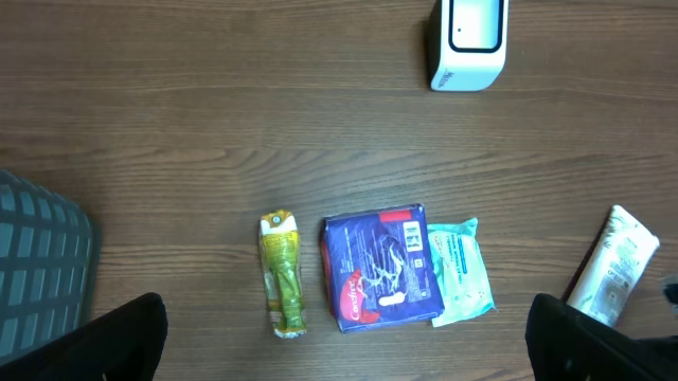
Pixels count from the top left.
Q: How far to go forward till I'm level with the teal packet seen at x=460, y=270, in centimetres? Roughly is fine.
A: 26
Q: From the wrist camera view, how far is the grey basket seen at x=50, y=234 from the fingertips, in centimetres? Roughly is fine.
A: 34
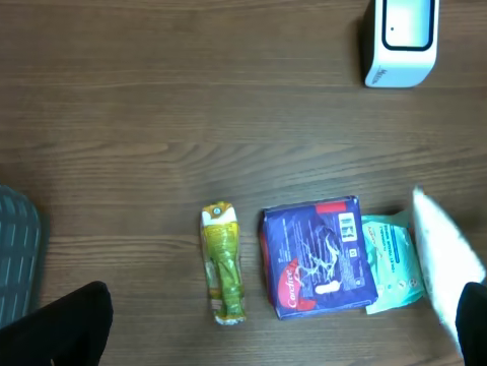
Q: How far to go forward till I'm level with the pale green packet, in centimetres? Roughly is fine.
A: 26
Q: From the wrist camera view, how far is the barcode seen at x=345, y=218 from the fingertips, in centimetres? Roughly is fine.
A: 31
